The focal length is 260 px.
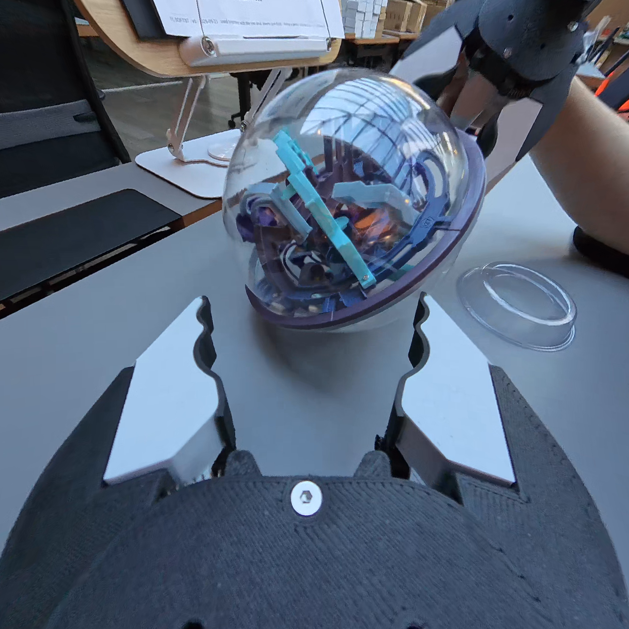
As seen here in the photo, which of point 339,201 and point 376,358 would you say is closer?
point 339,201

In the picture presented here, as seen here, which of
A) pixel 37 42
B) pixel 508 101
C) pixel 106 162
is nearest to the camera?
pixel 508 101

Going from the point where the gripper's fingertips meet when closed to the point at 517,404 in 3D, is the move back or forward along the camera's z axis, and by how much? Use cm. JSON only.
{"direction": "back", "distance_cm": 8.1}

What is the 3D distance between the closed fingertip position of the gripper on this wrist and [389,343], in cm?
10.0

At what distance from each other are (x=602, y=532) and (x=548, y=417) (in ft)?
0.63

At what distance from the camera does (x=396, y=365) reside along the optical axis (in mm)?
208

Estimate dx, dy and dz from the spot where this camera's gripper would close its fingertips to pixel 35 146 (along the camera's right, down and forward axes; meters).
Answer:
(-0.839, -0.490, 0.641)

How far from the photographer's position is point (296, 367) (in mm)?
197

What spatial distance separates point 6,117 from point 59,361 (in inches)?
40.67

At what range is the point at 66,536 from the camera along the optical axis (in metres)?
0.05

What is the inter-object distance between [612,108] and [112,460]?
84.78 inches

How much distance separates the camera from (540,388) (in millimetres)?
209

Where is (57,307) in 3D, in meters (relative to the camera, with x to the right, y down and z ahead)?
(-0.201, -0.005, 0.206)

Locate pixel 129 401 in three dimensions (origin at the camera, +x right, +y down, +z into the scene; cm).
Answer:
(-5.2, 2.4, 7.4)

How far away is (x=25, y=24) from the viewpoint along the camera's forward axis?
0.67 meters

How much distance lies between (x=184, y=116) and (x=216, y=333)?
0.28m

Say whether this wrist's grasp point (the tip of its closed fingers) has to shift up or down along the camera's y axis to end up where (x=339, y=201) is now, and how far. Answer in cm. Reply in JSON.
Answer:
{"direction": "up", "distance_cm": 4.1}

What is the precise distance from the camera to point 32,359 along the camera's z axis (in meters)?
0.18

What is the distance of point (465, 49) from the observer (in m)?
0.20

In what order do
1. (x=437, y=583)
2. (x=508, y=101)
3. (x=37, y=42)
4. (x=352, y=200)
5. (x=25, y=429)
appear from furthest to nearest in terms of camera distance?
(x=37, y=42)
(x=508, y=101)
(x=25, y=429)
(x=352, y=200)
(x=437, y=583)

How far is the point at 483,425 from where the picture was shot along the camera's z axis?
67 millimetres

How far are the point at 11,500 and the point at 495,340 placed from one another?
0.34 meters

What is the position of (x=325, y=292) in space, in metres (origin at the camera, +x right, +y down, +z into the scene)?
(0.006, -0.012, 0.138)

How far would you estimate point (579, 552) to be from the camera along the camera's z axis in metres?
0.05

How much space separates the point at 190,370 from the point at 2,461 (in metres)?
0.15

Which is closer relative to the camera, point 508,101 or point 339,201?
point 339,201

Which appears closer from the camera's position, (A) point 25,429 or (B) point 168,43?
(A) point 25,429
